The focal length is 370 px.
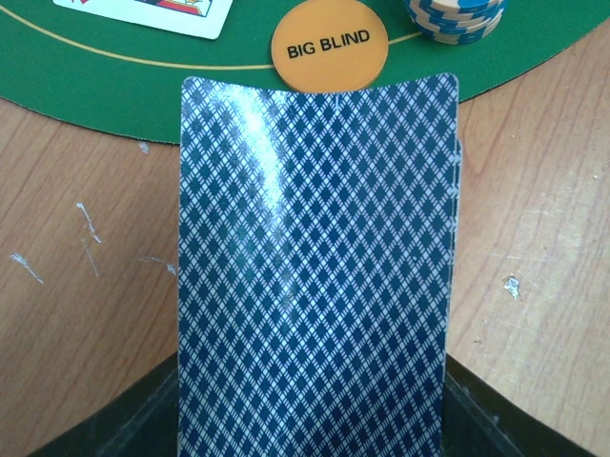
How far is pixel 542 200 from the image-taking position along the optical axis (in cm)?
14.1

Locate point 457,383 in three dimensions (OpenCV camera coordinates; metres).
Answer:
(0.029, 0.029, 0.069)

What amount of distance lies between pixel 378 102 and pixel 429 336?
47mm

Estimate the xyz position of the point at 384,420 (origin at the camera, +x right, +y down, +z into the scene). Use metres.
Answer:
(0.017, 0.038, 0.075)

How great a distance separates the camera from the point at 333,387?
0.07 metres

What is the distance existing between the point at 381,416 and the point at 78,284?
12.7 centimetres

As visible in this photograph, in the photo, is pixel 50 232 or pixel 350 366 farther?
pixel 50 232

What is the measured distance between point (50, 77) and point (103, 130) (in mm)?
39

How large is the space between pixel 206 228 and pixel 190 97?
27 mm

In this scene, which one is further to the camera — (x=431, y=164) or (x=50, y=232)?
(x=50, y=232)

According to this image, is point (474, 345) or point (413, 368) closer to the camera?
point (413, 368)

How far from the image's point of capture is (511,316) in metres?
0.13

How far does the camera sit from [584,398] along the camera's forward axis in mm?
126

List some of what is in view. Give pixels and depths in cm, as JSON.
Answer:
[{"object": "deck", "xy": [315, 268], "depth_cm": 7.5}]

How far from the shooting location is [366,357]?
0.244ft

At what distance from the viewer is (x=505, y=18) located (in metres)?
0.16

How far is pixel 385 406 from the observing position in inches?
2.93

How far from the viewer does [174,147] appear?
156 millimetres
